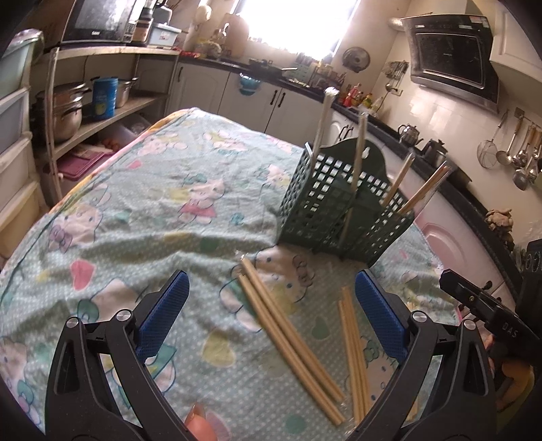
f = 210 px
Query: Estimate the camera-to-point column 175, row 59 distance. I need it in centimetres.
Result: 109.4
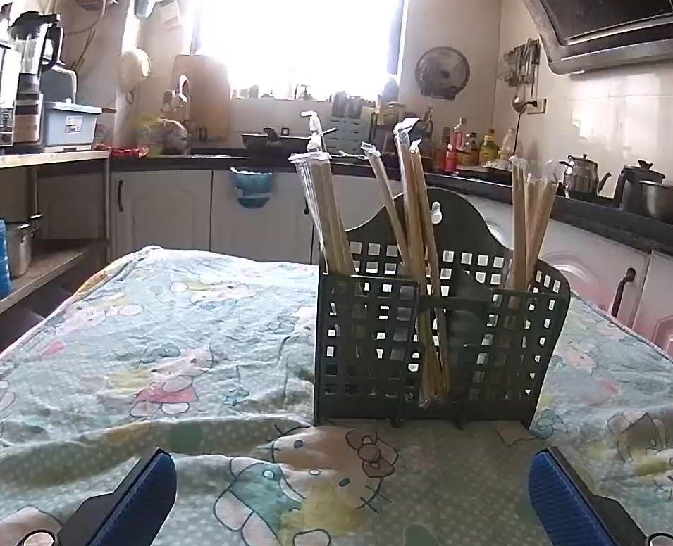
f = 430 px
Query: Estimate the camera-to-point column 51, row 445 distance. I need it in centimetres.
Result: 21.5
